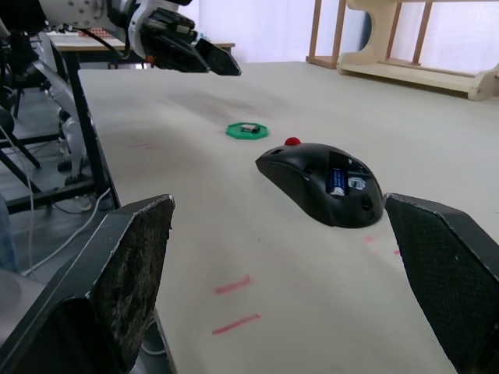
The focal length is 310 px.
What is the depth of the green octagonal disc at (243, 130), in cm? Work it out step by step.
Real span ≈ 4.7 cm
Opposite edges: (226, 130), (267, 130)
Apparent span = 267 - 226 = 41 px
Distance from the camera = focal length · real span / apparent span = 310 · 4.7 / 41 = 35.5 cm
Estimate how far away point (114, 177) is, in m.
0.25
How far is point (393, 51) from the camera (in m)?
0.92
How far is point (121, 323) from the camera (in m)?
0.06
